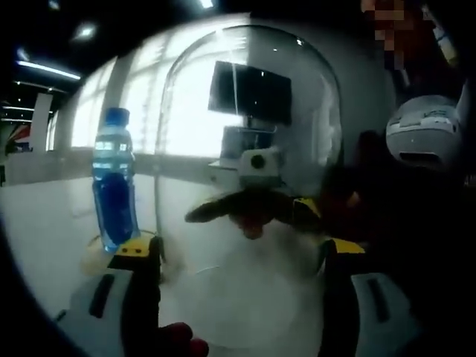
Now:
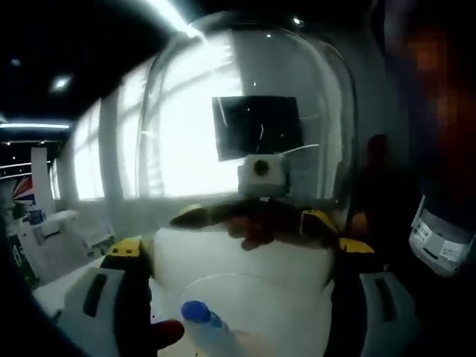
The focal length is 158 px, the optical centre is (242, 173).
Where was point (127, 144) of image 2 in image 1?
[131, 100]
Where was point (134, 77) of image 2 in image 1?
[153, 42]
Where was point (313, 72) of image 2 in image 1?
[316, 64]
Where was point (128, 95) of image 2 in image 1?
[143, 57]
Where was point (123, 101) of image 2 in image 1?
[137, 61]
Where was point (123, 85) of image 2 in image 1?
[142, 48]
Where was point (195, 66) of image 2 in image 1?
[211, 41]
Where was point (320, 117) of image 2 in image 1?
[314, 102]
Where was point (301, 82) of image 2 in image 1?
[302, 70]
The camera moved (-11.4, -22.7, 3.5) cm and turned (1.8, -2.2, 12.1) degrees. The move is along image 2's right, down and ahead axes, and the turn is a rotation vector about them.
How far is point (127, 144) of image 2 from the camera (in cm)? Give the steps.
Match in image 1: (131, 100)
Lens distortion: too large to triangulate
Depth: about 156.6 cm
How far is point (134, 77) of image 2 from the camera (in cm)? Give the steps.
Match in image 1: (153, 42)
Lens distortion: too large to triangulate
Depth: about 146.3 cm
